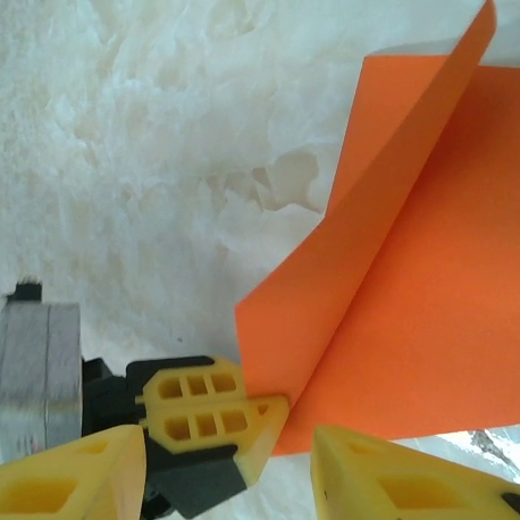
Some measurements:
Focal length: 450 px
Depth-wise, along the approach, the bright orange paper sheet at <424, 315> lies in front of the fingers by 70 millimeters.
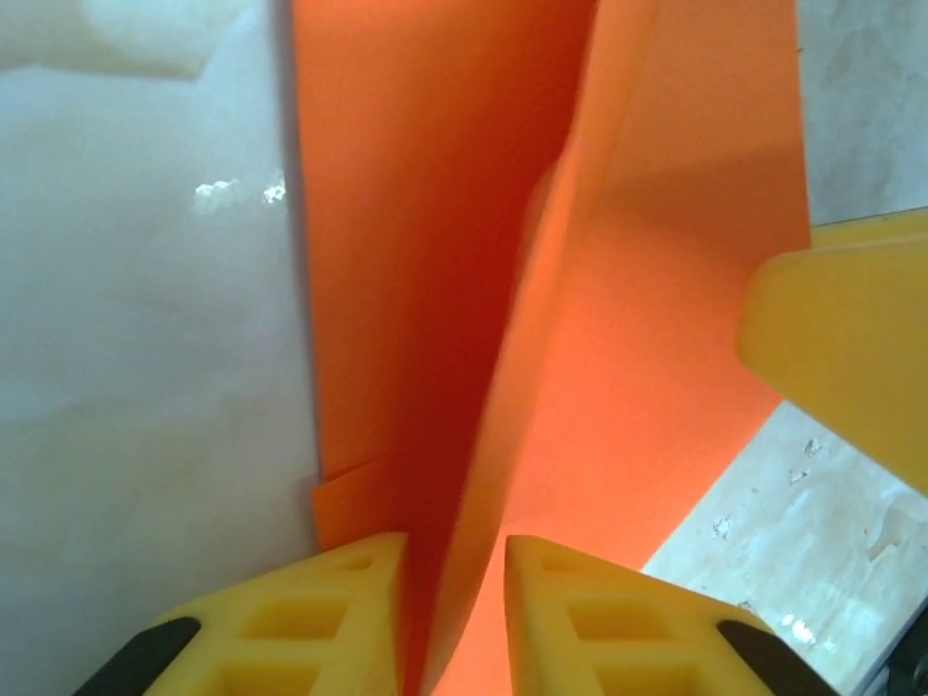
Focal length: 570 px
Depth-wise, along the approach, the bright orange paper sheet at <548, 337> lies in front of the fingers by 19 millimeters.
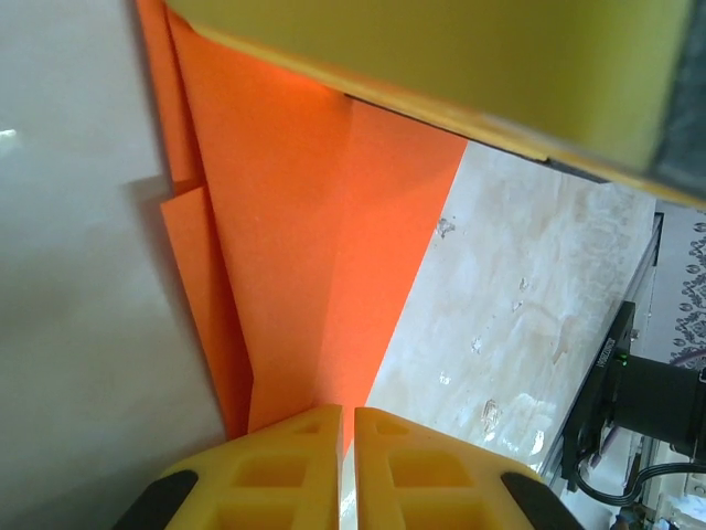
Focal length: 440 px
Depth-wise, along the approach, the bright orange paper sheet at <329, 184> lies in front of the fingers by 13 millimeters.
